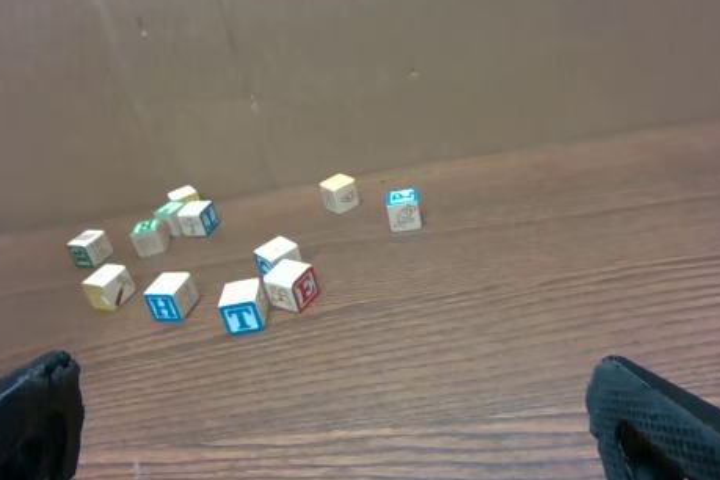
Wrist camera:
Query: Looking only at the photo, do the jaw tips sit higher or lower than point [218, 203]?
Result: Lower
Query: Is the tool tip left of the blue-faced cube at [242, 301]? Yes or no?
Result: No
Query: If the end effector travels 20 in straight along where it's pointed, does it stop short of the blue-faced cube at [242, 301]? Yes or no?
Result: No
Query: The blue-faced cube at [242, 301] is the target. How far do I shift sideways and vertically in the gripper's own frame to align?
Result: Left 3.2 in and down 6.5 in
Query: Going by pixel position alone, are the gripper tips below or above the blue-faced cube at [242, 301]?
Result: Below
